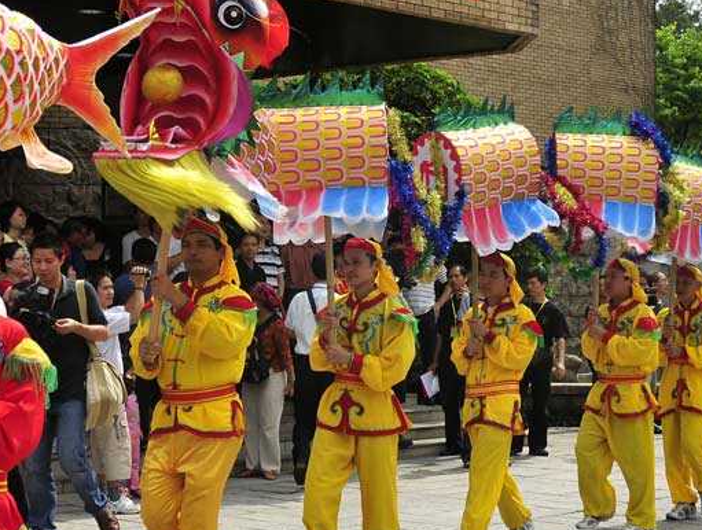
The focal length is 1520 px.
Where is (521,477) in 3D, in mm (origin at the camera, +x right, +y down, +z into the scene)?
(1407, 1754, 12536)

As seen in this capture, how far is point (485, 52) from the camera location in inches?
604

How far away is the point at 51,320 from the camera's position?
8.77 metres

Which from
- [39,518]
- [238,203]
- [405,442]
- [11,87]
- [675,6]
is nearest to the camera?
[11,87]

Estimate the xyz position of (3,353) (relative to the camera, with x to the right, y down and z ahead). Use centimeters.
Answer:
(-108, 28, 470)

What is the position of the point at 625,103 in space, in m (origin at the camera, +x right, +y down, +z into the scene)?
(4.60, -2.70, 25.55)

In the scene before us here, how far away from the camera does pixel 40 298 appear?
877cm

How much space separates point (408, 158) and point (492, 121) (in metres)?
0.85

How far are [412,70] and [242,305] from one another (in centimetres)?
996

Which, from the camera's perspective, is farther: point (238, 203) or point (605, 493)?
point (605, 493)

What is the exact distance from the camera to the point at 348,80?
7911mm

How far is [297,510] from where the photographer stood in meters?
10.5

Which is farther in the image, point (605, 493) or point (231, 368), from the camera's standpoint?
point (605, 493)

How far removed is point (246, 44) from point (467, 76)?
618 inches

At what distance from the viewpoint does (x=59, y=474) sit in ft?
35.8

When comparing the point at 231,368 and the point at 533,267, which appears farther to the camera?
the point at 533,267

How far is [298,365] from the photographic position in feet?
38.5

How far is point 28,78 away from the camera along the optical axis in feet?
15.7

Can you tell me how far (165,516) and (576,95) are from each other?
18.5 m

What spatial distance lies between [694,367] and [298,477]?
3068mm

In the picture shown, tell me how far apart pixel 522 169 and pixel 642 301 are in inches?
67.0

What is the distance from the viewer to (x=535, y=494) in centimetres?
1149

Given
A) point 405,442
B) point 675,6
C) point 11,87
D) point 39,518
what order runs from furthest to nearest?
point 675,6 → point 405,442 → point 39,518 → point 11,87
